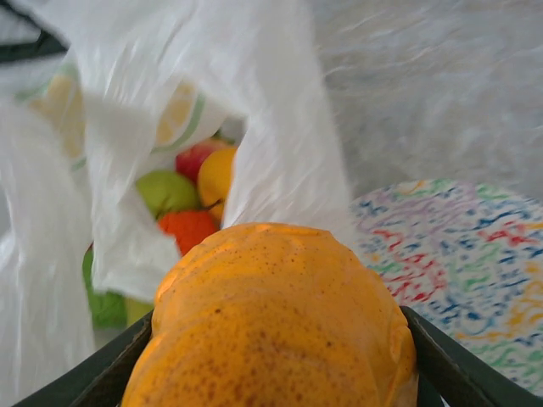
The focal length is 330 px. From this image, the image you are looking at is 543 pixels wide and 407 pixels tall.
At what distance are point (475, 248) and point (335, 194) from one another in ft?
0.57

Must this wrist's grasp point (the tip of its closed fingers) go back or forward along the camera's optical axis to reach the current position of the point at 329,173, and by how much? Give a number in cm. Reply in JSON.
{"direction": "forward", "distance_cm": 5.9}

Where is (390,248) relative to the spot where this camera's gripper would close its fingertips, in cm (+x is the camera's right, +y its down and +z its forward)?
(9.5, 0.3, 18.1)

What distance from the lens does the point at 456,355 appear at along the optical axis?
0.213ft

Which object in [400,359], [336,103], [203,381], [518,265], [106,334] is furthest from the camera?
[336,103]

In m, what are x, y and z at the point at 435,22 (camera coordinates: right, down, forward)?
(0.208, -0.234, 0.423)

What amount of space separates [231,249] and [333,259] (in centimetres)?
2.5

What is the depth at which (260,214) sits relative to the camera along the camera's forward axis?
0.14 meters

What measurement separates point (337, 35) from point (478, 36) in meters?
0.17

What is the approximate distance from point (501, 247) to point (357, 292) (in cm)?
23.9

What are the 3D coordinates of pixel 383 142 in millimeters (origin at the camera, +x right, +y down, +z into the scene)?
(113, -63, 342)

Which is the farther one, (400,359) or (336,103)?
(336,103)

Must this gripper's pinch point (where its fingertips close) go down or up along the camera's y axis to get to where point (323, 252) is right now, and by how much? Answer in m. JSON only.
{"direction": "up", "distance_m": 0.023}

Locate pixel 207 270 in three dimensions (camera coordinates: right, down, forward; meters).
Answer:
(-0.015, 0.015, 0.076)

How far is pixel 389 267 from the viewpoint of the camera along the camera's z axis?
0.881 ft

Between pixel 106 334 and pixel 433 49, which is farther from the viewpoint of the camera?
pixel 433 49

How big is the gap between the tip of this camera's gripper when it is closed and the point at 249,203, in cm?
5.7

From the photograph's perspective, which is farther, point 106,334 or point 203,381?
point 106,334

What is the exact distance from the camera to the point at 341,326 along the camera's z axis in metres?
0.06

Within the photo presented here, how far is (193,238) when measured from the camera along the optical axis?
0.26 metres

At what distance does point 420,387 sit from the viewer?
3.16 inches

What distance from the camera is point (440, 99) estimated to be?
1.164 ft

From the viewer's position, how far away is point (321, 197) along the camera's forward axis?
14.8 cm

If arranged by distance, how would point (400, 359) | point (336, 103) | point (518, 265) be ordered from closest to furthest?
point (400, 359) → point (518, 265) → point (336, 103)

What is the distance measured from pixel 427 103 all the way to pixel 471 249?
17.5 centimetres

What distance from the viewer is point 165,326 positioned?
72 millimetres

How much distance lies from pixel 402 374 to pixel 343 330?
24 mm
